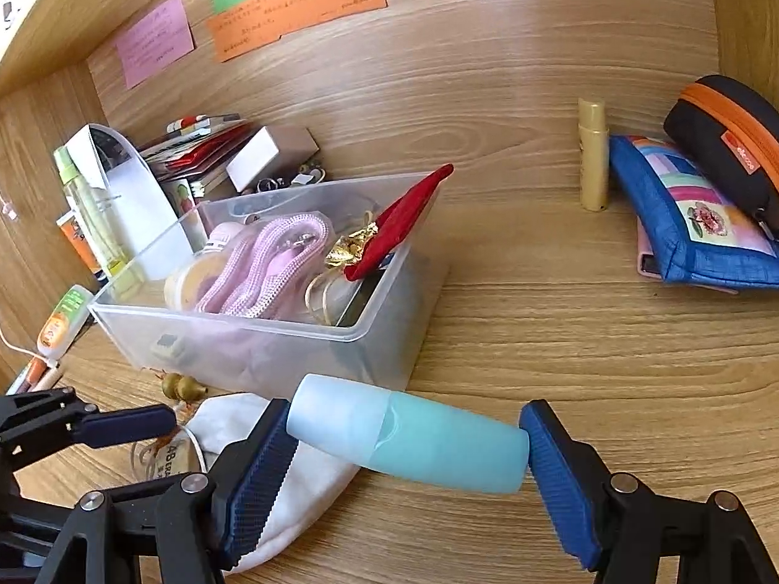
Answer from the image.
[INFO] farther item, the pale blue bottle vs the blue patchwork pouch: the blue patchwork pouch
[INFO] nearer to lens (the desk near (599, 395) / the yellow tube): the desk
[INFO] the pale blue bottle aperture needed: 1.0 inches
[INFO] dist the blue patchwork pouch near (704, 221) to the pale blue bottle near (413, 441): 8.3 inches
